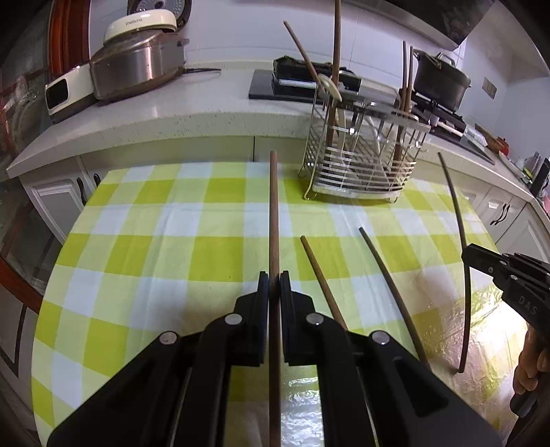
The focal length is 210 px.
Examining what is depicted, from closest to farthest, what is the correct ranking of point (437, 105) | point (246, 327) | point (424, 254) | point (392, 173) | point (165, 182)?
point (246, 327) → point (424, 254) → point (392, 173) → point (165, 182) → point (437, 105)

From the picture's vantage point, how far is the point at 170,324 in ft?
0.536

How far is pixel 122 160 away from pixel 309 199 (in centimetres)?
34.7

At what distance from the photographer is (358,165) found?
9.99 inches

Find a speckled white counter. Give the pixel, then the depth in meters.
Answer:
(172,117), 0.254 meters

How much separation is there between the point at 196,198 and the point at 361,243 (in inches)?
8.88

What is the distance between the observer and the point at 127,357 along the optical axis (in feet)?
0.433

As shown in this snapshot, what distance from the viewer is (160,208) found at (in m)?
0.259

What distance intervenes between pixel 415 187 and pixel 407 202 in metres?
0.075

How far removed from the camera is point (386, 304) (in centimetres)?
19.4

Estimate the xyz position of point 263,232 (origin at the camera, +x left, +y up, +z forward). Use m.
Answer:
(0.013, -0.007, 0.247)

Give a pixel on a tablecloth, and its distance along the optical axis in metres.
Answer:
[155, 251], 0.214 metres

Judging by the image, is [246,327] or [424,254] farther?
[424,254]

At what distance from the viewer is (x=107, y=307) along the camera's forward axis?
0.159 meters

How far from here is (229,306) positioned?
0.184 m

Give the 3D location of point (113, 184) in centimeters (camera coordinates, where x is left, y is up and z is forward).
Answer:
(28.3, 7.5, 28.9)

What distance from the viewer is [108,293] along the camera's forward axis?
17.0cm

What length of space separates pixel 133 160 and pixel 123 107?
6.30 inches
